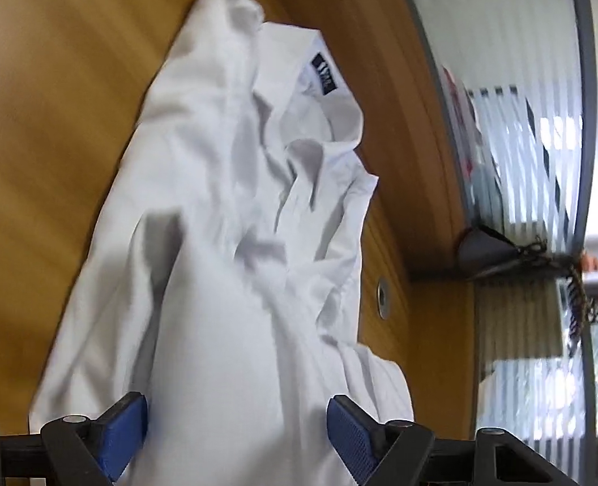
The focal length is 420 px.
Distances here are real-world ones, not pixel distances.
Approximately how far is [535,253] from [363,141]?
370 mm

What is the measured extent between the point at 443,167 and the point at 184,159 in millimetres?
461

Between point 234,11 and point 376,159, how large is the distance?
35.4 centimetres

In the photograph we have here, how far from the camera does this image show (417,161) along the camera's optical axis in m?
0.583

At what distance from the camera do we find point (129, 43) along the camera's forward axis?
0.207m

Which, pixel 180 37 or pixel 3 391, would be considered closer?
pixel 3 391

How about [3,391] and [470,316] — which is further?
[470,316]

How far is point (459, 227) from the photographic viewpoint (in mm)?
672

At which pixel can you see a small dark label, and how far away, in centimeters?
(324, 73), 43.2 centimeters

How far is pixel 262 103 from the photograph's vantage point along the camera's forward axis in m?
0.312

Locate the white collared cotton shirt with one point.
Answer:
(244, 223)

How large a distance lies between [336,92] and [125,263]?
1.163 feet

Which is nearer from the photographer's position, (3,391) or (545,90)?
(3,391)

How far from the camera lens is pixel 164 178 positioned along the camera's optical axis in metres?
0.203

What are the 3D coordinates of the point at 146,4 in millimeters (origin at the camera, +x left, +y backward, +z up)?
(86, -221, 148)

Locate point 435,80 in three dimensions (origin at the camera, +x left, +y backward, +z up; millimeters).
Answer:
(-169, -482, 199)

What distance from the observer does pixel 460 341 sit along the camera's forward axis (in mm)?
692

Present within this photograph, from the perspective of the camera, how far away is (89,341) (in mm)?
153

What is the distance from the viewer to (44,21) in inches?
6.09
